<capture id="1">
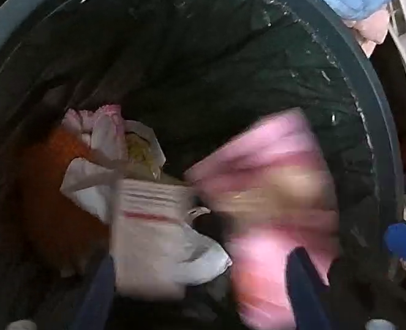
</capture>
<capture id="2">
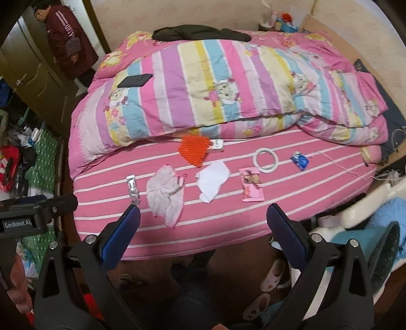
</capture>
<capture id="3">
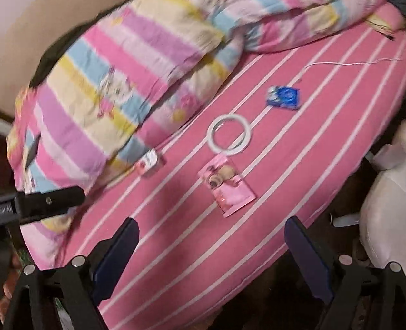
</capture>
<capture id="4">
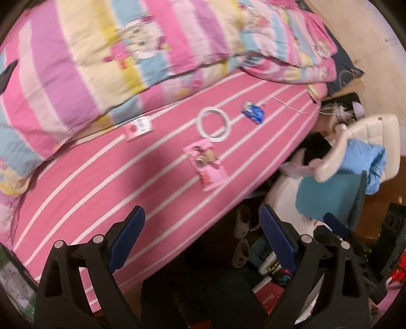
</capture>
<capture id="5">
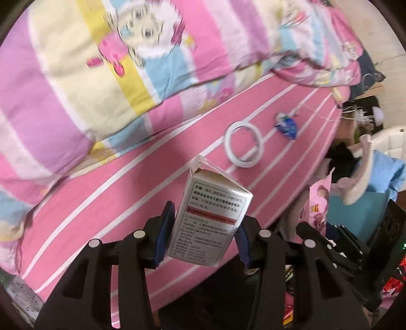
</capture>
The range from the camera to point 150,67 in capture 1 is 29.2 centimetres.
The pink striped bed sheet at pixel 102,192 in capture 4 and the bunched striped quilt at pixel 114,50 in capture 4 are 31.1 centimetres apart.
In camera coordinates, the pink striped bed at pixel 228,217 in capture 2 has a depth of 49.9 centimetres.
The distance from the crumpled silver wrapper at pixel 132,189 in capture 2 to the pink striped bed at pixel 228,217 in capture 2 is 35.5 centimetres.
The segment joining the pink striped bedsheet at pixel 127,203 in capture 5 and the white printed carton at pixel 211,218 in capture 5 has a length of 23.1 centimetres.
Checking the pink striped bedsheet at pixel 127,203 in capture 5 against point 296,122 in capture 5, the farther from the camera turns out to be point 296,122 in capture 5.
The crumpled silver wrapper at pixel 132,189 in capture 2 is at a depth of 53.3 centimetres.
